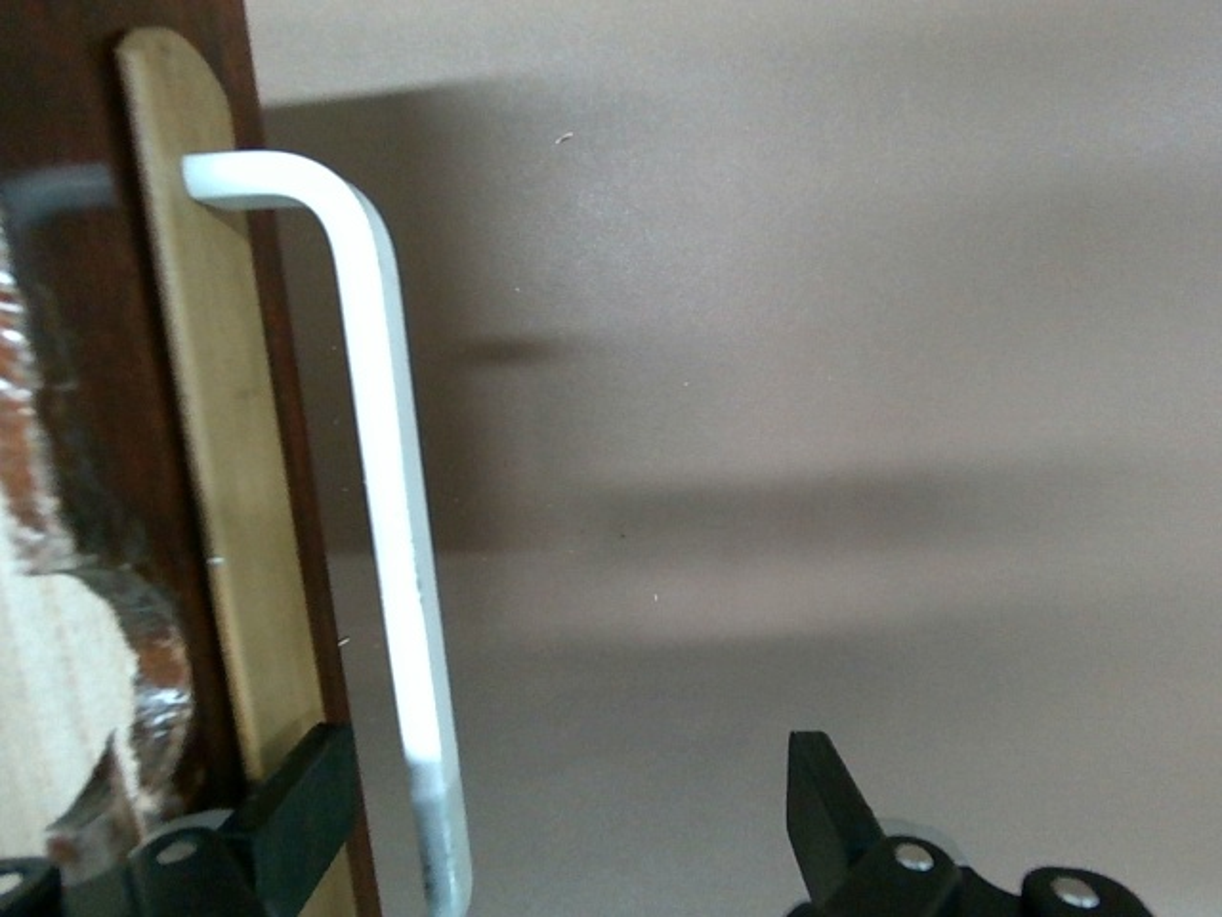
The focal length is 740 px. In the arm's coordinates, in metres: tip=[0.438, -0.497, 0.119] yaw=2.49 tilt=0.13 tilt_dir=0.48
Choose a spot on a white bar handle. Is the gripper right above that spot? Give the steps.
White bar handle: pixel (252, 180)
Where the gripper would land: (609, 557)
Error right in the picture ~ -0.049 m
Error up in the picture ~ 0.117 m
Picture right, in the arm's axes = (cos(yaw), sin(yaw)) = (cos(2.49), sin(2.49)) = (-0.795, 0.606)
Picture up, in the arm's axes = (-sin(yaw), cos(yaw)) = (-0.606, -0.795)
Move = error right * picture right + error up * picture up = -0.049 * (-0.795, 0.606) + 0.117 * (-0.606, -0.795) = (-0.032, -0.123) m
New position = tip + move = (0.438, -0.497) + (-0.032, -0.123) = (0.406, -0.620) m
Length of the move = sqrt((-0.032)**2 + (-0.123)**2) = 0.127 m
Lined up (within 0.02 m)? 0.127 >= 0.02, so no
